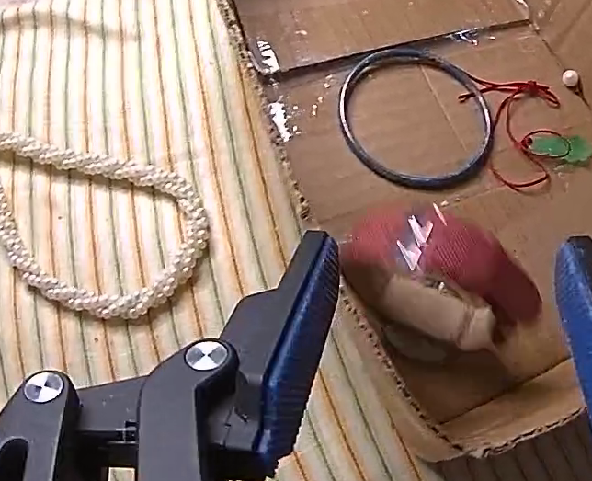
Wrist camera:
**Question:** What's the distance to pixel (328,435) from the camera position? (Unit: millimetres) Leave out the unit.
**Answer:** 197

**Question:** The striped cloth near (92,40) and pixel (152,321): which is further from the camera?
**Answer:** striped cloth near (92,40)

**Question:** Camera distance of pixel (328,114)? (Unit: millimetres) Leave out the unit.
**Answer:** 244

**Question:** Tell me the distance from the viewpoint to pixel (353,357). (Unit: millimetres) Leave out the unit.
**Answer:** 209

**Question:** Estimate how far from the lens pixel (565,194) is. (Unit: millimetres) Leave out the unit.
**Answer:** 232

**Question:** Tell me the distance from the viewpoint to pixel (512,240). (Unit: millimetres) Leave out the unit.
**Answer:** 223

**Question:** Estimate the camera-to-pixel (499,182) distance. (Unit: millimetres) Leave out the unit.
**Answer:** 234

